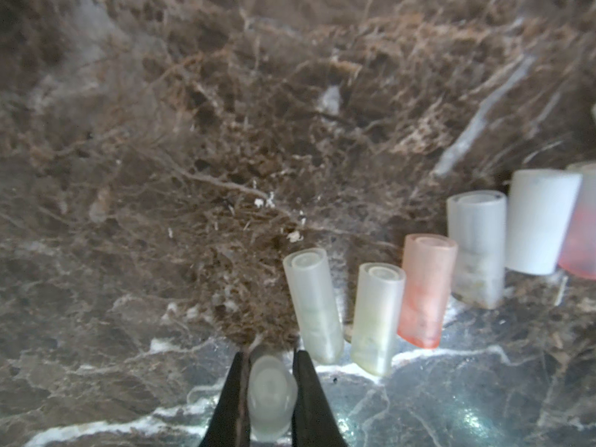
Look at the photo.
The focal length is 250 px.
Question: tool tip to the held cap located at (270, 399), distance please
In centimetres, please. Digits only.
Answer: 2.6

